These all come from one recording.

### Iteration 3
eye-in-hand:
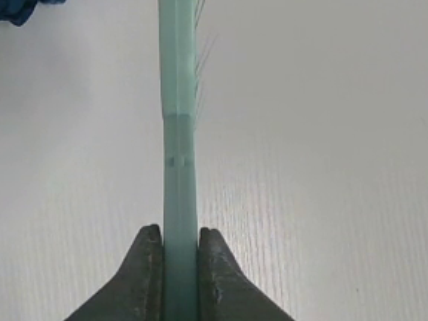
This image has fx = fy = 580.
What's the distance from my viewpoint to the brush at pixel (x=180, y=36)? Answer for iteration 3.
15.7 cm
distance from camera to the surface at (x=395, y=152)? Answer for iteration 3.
42.8 cm

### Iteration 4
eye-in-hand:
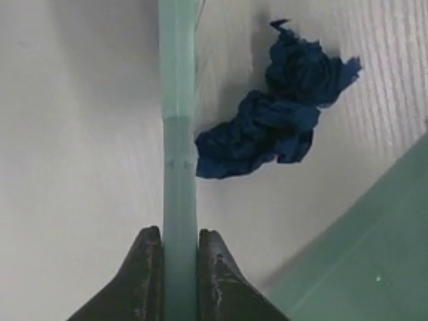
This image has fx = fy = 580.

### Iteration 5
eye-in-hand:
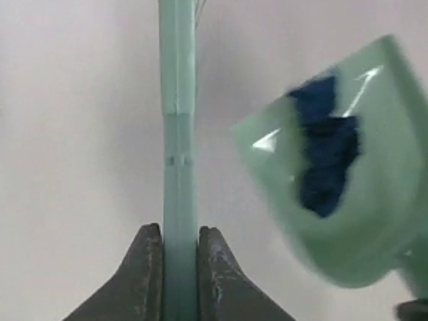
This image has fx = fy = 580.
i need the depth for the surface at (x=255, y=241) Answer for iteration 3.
38.4 cm
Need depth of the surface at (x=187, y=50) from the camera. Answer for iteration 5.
15.3 cm
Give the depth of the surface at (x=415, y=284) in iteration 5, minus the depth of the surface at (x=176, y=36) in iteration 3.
21.4 cm
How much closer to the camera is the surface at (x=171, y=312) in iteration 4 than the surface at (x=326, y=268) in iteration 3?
28.4 cm
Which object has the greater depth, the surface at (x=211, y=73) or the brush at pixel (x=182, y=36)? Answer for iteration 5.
The surface at (x=211, y=73)
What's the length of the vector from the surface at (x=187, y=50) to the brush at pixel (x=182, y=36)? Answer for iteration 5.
0.4 cm
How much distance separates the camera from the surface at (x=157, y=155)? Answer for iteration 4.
29.5 cm
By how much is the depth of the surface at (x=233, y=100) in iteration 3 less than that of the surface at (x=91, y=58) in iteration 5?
9.1 cm
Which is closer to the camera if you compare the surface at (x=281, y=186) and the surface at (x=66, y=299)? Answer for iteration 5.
The surface at (x=281, y=186)
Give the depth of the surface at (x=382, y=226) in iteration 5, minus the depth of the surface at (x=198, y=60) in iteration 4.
11.1 cm
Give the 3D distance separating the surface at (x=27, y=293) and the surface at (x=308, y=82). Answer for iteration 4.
18.7 cm
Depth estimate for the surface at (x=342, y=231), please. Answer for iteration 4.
31.2 cm
